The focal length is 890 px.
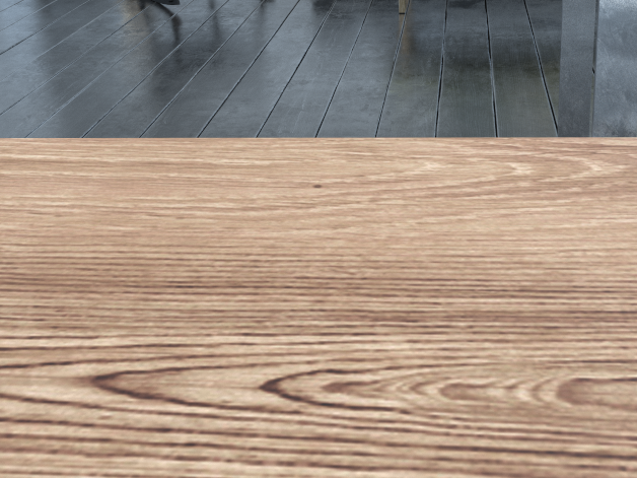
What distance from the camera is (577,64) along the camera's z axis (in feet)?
7.08

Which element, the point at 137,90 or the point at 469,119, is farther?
the point at 137,90

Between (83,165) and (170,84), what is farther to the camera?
(170,84)

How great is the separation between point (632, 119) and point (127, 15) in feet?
9.53

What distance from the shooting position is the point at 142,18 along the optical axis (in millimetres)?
3933

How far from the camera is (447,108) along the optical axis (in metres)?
2.71

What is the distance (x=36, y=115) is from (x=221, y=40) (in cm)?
93

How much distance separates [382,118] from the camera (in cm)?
267

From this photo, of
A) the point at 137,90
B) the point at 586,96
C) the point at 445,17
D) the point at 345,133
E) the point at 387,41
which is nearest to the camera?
the point at 586,96

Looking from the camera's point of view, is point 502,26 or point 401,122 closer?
point 401,122

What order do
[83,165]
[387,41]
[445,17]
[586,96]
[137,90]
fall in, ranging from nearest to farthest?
[83,165]
[586,96]
[137,90]
[387,41]
[445,17]

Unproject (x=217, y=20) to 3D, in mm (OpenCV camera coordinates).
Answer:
(-442, -942, 3836)

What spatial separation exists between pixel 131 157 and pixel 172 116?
8.68 feet

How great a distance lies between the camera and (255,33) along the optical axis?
3601mm

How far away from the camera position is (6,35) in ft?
12.5

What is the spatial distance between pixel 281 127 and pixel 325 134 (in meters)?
0.15

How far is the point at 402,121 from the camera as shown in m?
2.63

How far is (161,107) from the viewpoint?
2.87 meters

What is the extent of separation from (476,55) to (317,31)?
737mm

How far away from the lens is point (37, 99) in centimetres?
301

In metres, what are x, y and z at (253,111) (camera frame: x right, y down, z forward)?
(-0.21, -0.40, 2.79)

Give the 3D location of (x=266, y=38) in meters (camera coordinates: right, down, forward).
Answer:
(-0.21, -0.80, 3.54)

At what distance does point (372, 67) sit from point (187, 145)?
2.97m
